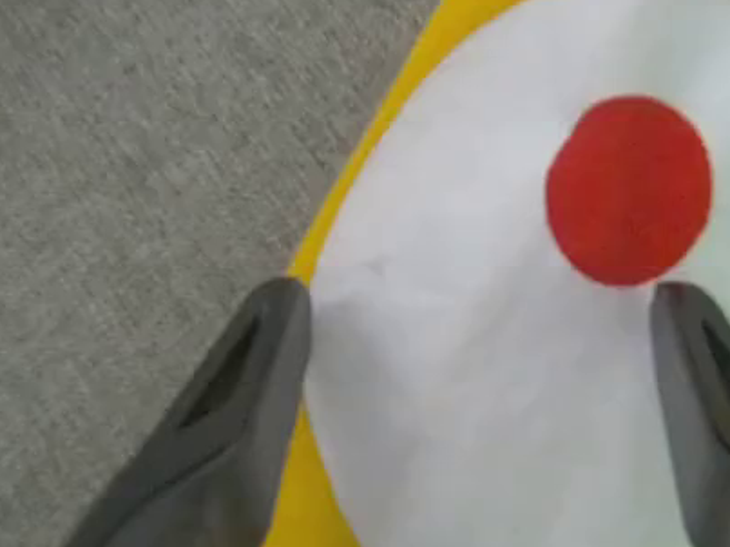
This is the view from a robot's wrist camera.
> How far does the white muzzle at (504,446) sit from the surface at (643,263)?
0.028 meters.
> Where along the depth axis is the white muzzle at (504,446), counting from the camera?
0.110 meters.
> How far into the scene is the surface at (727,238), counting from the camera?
0.103 meters.
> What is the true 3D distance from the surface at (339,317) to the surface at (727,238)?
0.049 meters.
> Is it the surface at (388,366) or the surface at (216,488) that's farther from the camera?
The surface at (388,366).
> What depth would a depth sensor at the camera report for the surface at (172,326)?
0.133 meters.
